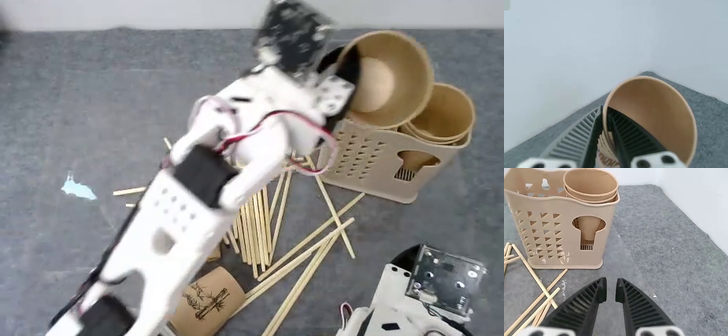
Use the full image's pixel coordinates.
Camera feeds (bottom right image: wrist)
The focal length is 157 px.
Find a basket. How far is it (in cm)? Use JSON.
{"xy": [557, 238], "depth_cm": 25.9}
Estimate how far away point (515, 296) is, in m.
0.263
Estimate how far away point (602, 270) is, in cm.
33.1
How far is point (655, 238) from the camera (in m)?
0.448
